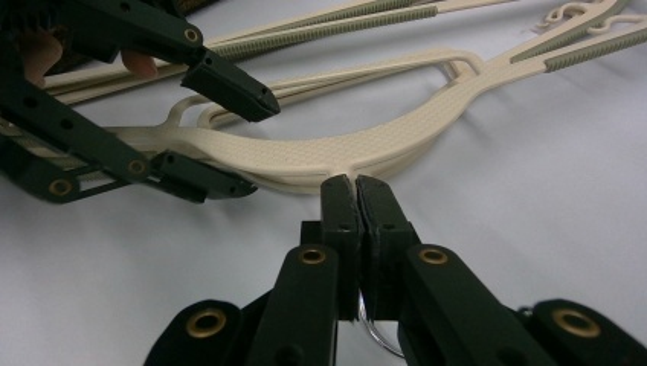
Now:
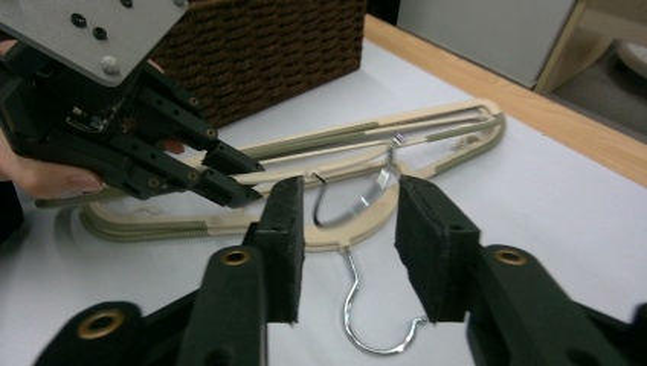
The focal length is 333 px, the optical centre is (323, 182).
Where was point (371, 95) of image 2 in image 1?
out of view
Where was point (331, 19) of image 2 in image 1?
out of view
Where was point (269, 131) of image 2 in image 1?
[255, 17]
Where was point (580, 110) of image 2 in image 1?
out of view
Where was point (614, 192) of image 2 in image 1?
out of view
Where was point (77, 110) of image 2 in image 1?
out of view
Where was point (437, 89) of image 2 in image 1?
out of view
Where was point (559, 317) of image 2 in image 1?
on the gripper
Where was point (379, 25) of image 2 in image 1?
out of view
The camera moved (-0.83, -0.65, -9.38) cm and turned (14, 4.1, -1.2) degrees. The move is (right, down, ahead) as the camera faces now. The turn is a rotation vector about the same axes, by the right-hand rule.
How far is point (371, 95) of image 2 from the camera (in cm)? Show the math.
In image 1: out of view, so can't triangulate
Depth ≈ 39.3 cm
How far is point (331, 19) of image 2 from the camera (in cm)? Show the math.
In image 1: out of view, so can't triangulate
Depth ≈ 35.9 cm
